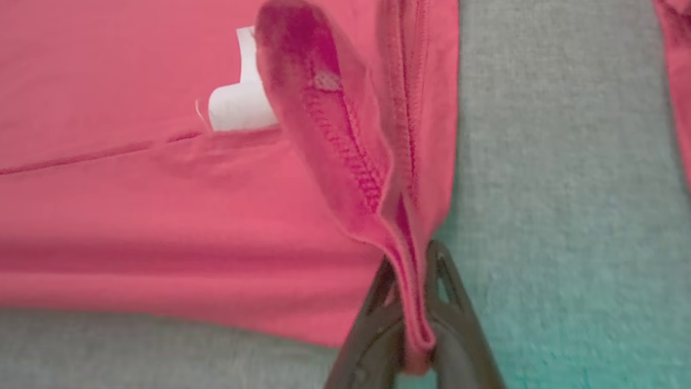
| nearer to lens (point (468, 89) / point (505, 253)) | point (505, 253) |
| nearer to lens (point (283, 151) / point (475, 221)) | point (475, 221) |
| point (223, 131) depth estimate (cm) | 14.1 |
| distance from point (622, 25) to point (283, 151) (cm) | 12.0 |
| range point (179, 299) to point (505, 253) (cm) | 9.4 |
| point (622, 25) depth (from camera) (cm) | 12.3 |
